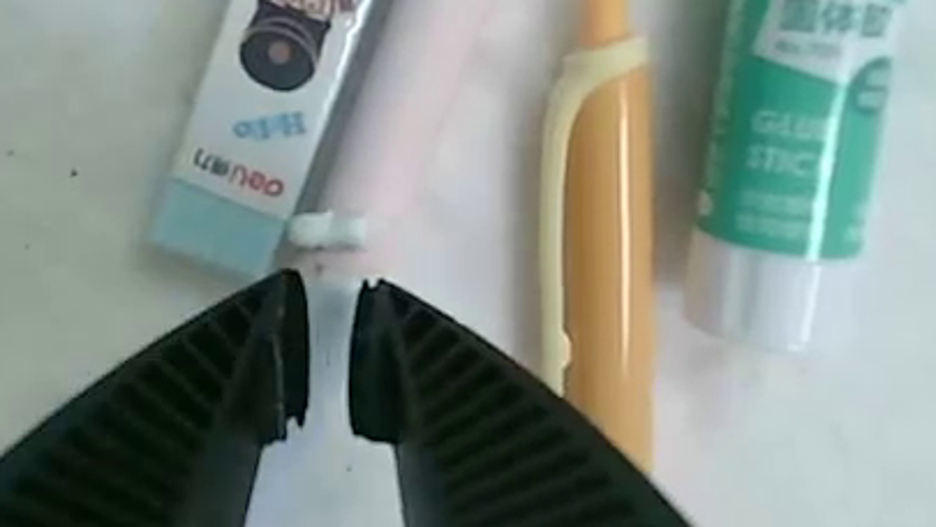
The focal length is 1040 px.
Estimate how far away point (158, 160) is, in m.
0.143
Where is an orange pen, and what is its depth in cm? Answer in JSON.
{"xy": [595, 248], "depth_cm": 13.5}
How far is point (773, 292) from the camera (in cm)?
12.7
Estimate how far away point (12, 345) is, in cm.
14.9
